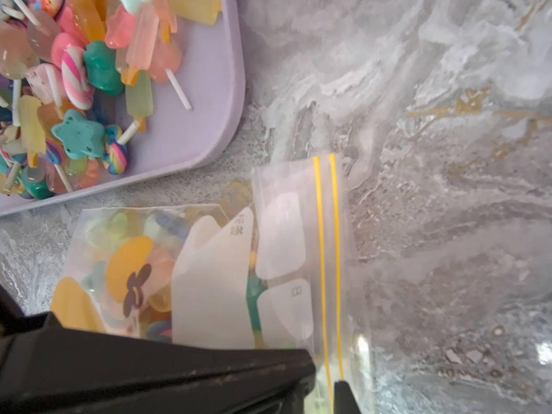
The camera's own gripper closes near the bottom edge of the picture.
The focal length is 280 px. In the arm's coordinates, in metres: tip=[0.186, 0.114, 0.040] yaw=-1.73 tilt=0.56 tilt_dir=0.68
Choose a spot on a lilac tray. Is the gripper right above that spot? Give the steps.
Lilac tray: pixel (186, 137)
Spot straight below the gripper: (341, 362)
Error right in the image ~ -0.087 m
Error up in the image ~ 0.094 m
Image right, in the arm's axes = (cos(yaw), sin(yaw)) = (cos(-1.73), sin(-1.73)) = (-0.159, -0.987)
Image up, in the arm's axes = (-sin(yaw), cos(yaw)) = (0.987, -0.159)
Move = error right * image right + error up * image up = -0.087 * (-0.159, -0.987) + 0.094 * (0.987, -0.159) = (0.107, 0.071) m
New position = tip + move = (0.186, 0.114) + (0.107, 0.071) = (0.293, 0.185) m
Length of the move = sqrt(0.107**2 + 0.071**2) = 0.128 m
Lined up (within 0.02 m)? 0.128 >= 0.02, so no
